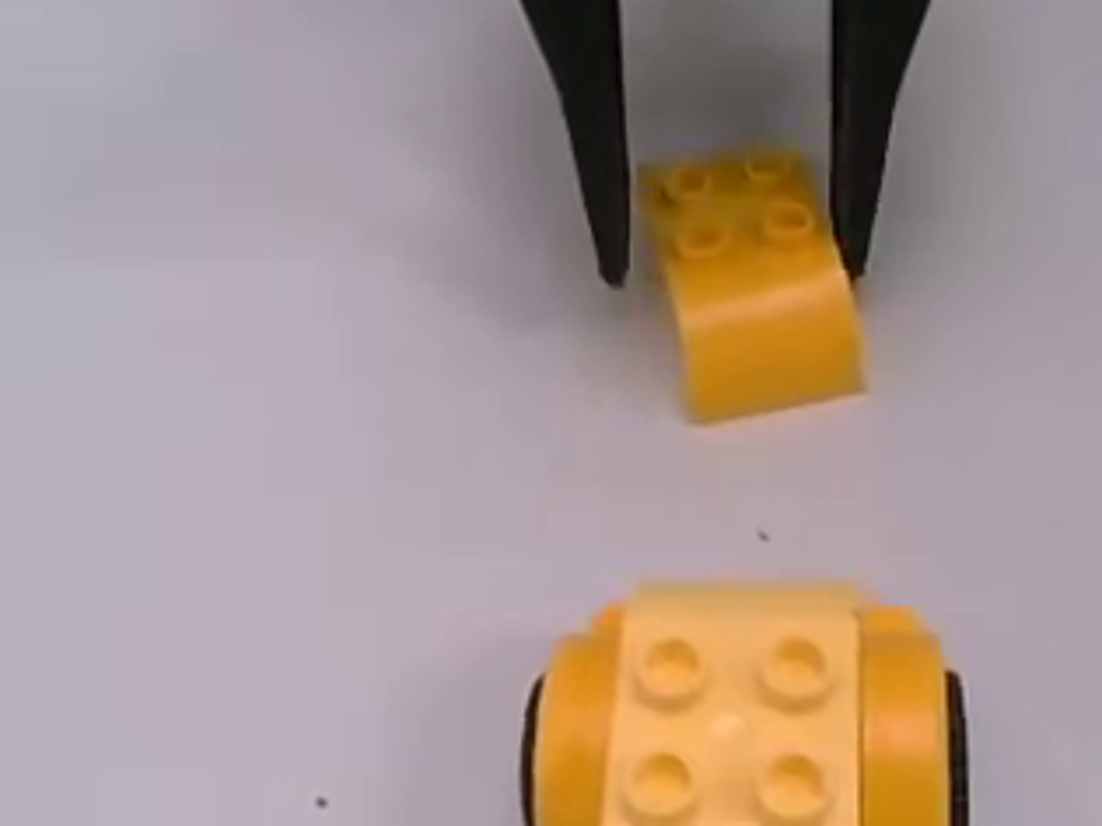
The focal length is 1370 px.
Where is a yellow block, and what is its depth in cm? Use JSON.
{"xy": [753, 264], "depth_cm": 24.5}
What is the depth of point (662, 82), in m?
0.31
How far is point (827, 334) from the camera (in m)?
0.25
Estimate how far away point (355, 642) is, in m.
0.23
